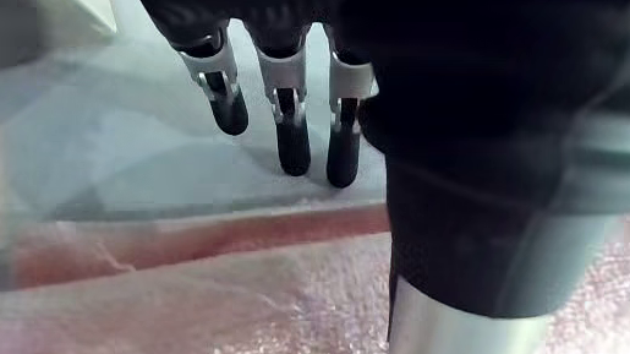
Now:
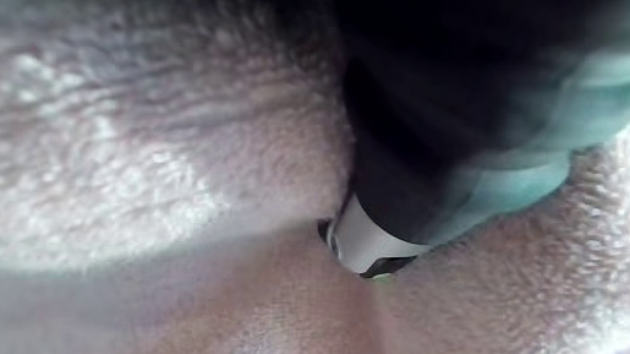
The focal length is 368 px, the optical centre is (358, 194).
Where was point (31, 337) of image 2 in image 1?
out of view
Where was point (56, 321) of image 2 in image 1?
out of view
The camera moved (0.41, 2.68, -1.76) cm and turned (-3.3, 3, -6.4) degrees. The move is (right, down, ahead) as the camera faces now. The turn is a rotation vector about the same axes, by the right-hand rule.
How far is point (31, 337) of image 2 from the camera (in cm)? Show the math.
In image 1: out of view, so can't triangulate
Depth ≈ 9.6 cm
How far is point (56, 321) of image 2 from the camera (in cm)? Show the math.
In image 1: out of view, so can't triangulate
Depth ≈ 9.8 cm
